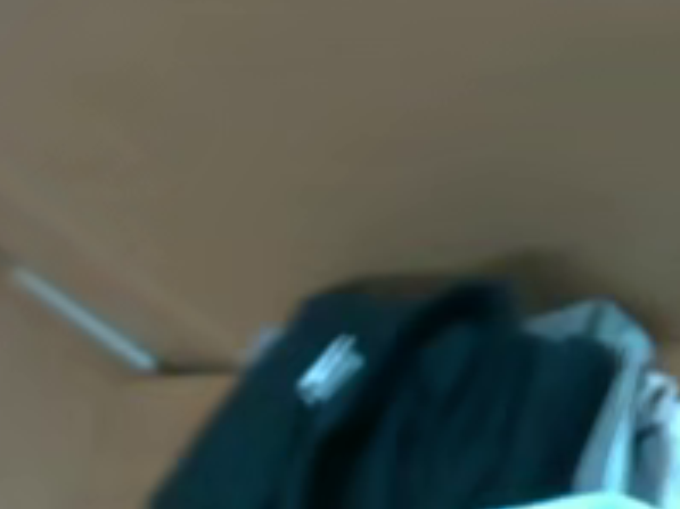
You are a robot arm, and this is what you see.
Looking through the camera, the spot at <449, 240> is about 62 cm away.
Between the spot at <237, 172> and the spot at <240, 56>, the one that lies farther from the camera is the spot at <237, 172>.
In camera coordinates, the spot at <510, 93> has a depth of 50 cm.
